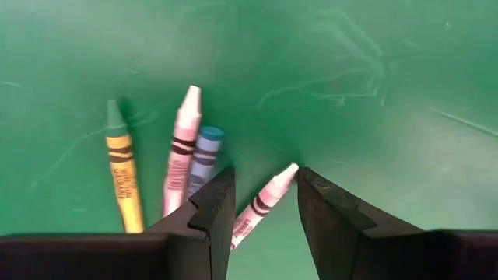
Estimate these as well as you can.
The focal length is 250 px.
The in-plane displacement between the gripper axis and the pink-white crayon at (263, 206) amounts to 0.4 centimetres left and 1.1 centimetres down.
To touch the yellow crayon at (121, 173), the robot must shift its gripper 6.3 centimetres left, 0.6 centimetres up and 0.3 centimetres back.
